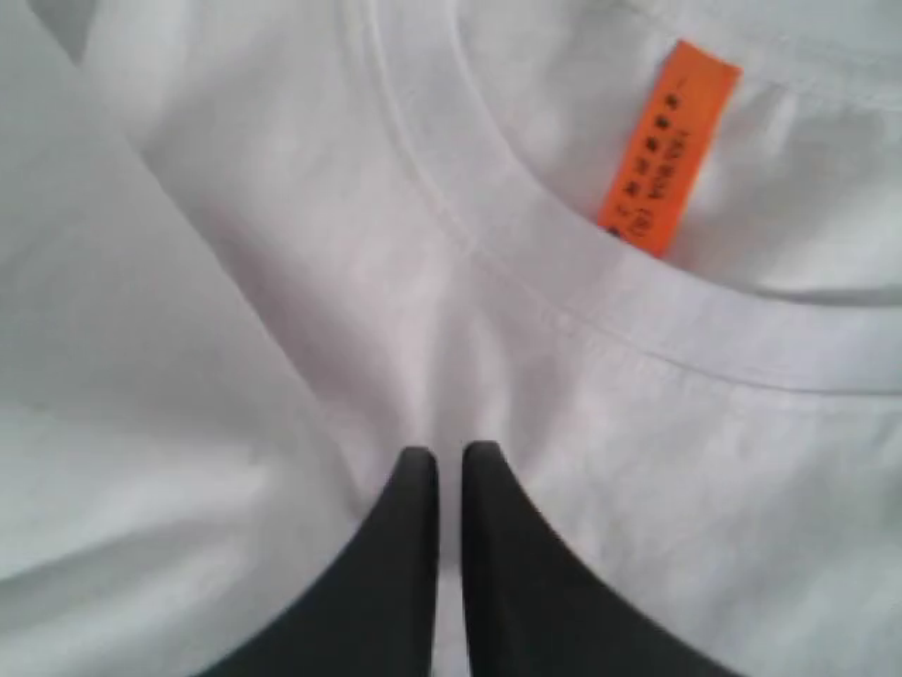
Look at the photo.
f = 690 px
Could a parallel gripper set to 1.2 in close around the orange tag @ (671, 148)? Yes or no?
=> yes
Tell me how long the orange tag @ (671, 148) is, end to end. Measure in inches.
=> 1.7 in
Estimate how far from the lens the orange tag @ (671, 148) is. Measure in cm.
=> 14.9 cm
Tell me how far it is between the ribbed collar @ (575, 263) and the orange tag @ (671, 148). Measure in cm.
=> 3.2 cm
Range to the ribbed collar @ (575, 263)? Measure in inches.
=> 5.8 in
